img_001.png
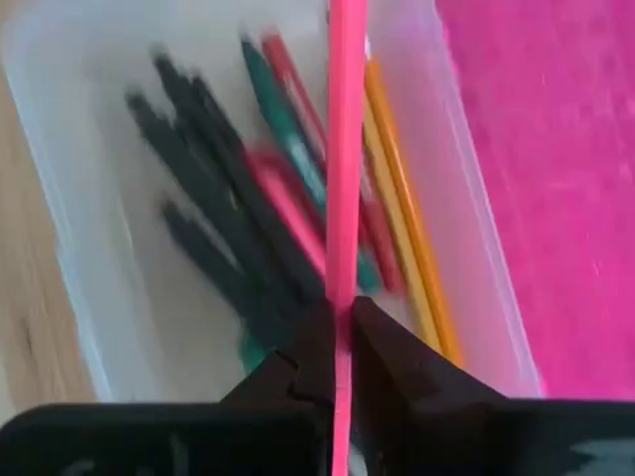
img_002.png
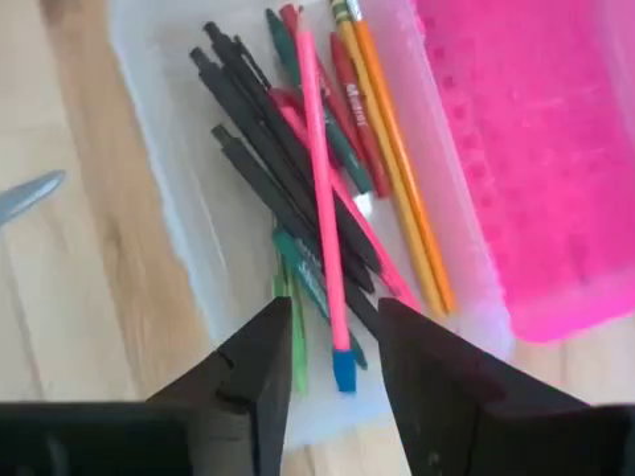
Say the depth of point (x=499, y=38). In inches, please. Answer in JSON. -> {"value_in": 10}
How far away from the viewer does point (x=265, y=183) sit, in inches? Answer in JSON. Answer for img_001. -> {"value_in": 6}
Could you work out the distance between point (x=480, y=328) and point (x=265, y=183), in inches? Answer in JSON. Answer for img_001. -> {"value_in": 4}
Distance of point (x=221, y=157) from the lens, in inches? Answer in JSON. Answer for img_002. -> {"value_in": 9}
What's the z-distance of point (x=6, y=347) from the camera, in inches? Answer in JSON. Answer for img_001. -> {"value_in": 6}
